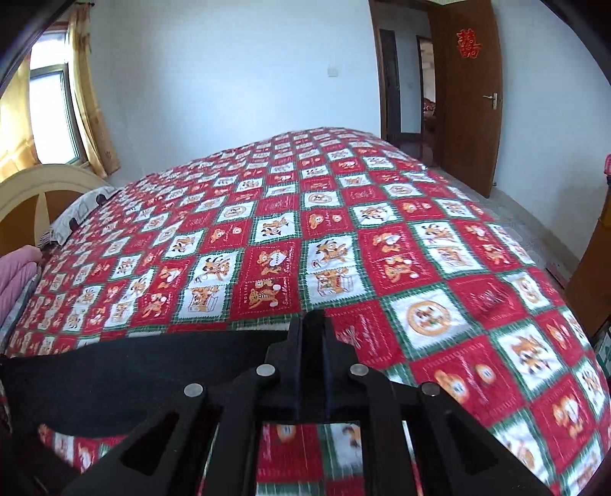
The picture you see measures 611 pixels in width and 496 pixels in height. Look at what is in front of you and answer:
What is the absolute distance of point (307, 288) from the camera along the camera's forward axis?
31.9 centimetres

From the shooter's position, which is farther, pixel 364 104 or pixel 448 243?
pixel 364 104

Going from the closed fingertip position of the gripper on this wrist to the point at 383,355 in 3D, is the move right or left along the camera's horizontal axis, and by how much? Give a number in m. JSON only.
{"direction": "right", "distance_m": 0.077}

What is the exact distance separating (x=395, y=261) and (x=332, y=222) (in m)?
0.149

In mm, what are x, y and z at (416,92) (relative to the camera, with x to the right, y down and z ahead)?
(1833, -2865, 2865)

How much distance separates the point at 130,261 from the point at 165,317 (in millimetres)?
273

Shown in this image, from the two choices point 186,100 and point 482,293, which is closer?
point 482,293

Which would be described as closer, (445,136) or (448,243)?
(448,243)

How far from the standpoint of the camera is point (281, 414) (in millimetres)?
62

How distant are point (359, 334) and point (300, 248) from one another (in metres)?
0.183

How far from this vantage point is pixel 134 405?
0.155 meters

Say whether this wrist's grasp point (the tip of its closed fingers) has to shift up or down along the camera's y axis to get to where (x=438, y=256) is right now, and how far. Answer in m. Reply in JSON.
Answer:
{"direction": "up", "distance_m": 0.046}

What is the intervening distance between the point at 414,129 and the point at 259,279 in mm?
4218

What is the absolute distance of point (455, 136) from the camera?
1860 mm

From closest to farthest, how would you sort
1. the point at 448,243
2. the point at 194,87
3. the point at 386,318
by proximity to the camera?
the point at 386,318, the point at 448,243, the point at 194,87

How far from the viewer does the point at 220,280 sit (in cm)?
34.8

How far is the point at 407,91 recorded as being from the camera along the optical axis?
9.331 feet

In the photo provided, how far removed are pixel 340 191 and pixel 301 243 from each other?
0.209 metres

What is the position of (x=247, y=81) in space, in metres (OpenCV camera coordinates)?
(-0.526, -1.592, 1.560)

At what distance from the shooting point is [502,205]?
1.468m

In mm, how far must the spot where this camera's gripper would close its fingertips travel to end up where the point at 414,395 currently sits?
75

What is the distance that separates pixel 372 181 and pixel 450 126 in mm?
2305

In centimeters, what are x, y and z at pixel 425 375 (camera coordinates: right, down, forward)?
(11.3, 10.8, 18.5)

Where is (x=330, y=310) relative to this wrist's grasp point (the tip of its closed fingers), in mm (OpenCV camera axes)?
(28, 22, 154)

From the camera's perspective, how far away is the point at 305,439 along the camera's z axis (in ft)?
0.528

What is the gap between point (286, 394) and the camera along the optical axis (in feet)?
0.222

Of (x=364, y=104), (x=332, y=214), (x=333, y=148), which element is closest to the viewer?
(x=332, y=214)
